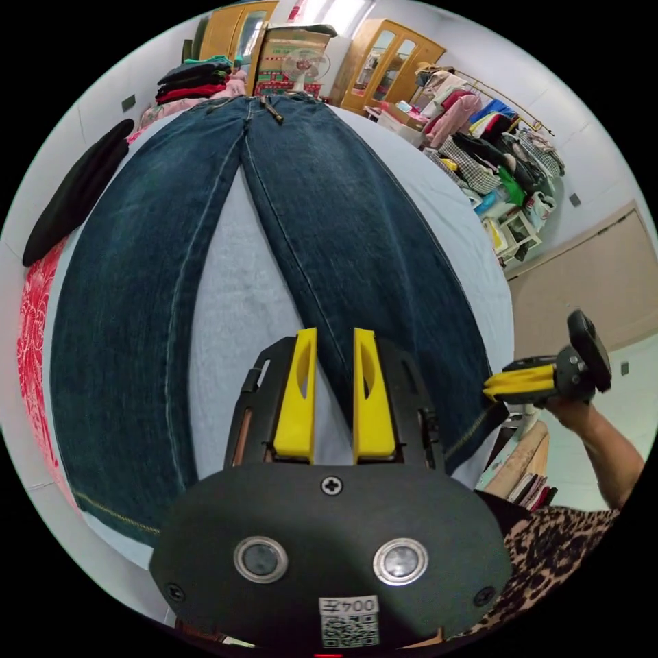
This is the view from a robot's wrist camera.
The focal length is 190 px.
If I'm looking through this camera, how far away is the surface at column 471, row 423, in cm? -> about 30.0 cm
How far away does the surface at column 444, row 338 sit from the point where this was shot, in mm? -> about 319 mm
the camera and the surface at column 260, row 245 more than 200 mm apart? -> yep
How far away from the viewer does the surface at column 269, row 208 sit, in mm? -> about 274 mm
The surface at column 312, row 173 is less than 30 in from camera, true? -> yep
